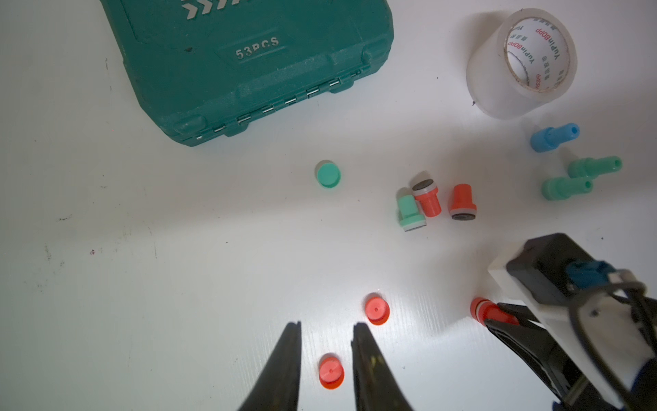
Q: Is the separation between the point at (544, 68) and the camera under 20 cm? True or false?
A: false
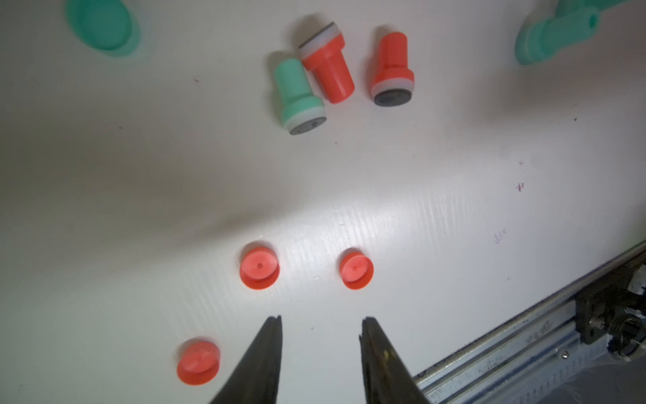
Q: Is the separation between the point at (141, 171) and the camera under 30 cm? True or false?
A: true
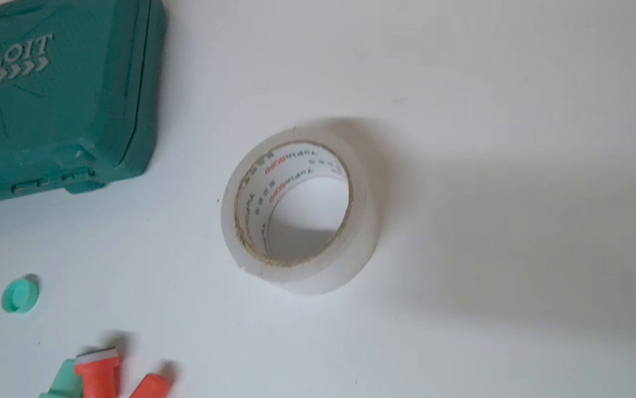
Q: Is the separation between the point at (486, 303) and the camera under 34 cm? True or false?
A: true
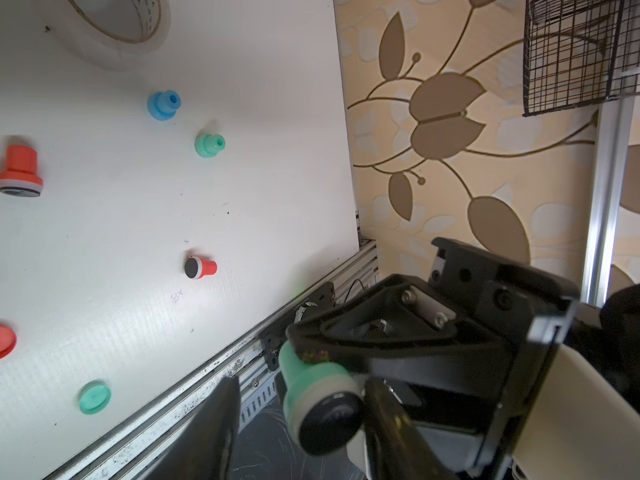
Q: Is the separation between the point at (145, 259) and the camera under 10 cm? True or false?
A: false
